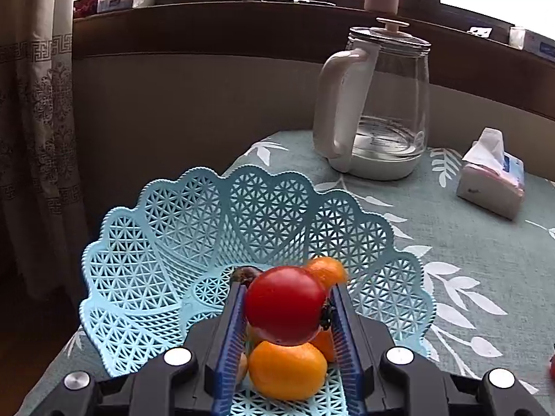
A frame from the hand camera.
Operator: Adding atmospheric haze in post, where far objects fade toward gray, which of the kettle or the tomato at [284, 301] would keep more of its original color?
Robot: the tomato
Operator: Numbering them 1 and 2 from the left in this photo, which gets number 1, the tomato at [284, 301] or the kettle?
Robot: the tomato
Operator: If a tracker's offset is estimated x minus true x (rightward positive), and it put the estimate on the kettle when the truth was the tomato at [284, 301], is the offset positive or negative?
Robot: positive
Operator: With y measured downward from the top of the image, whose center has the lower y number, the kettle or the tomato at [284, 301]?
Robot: the kettle
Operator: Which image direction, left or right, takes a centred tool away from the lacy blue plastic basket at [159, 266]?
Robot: right
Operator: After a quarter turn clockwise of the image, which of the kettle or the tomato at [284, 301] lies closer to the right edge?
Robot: the kettle
